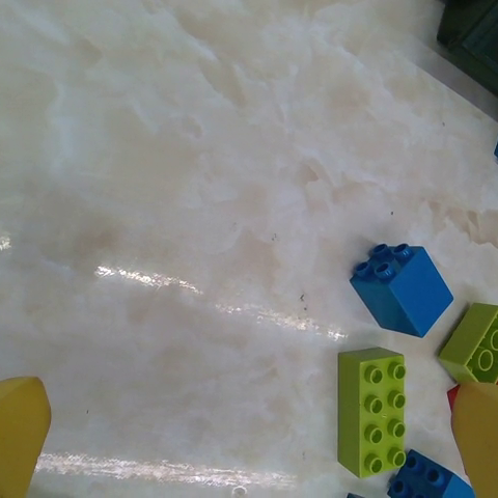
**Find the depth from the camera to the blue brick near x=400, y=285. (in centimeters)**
~21 centimeters

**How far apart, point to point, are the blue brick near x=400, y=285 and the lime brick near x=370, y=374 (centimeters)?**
~5 centimeters

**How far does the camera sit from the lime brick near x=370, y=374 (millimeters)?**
~214 millimeters

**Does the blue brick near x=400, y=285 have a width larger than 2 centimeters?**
Yes

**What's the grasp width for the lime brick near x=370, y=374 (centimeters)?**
~4 centimeters

